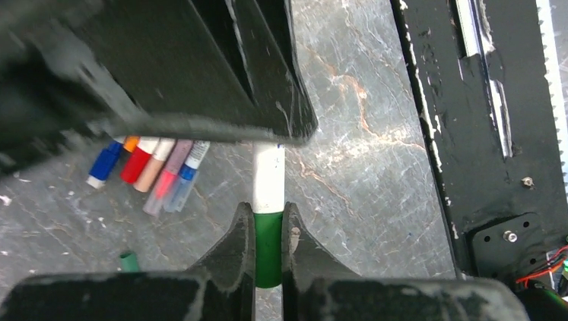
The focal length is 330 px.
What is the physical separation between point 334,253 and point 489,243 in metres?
0.149

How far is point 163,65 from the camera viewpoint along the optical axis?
0.237ft

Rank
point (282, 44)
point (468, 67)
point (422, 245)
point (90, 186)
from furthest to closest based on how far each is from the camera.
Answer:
point (422, 245) > point (468, 67) > point (90, 186) > point (282, 44)

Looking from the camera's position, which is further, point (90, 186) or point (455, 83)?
point (455, 83)

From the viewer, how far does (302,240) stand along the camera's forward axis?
0.321 feet

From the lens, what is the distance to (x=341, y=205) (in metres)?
0.295

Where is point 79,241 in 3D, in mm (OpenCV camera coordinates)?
(-173, 69, 270)

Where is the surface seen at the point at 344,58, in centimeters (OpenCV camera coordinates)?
(5.0, -8.4, 27.5)

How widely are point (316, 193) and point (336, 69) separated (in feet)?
0.351

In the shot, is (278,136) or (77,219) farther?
(77,219)

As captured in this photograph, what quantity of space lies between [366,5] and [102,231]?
11.34 inches

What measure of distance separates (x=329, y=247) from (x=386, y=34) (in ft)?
0.623

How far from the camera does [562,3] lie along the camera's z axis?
288mm

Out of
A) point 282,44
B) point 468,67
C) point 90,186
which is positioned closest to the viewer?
point 282,44

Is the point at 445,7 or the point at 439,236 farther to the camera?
the point at 439,236

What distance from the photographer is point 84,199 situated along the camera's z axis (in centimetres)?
26.5

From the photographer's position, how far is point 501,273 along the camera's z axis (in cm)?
32.0

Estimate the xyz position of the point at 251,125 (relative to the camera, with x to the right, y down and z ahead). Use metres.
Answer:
(-0.010, -0.010, 0.097)

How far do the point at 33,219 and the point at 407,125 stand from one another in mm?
326

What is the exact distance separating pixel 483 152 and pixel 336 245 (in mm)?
158

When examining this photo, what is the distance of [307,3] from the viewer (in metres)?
0.264

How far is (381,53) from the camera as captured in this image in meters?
0.278

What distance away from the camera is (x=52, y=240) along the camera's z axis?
0.267 meters
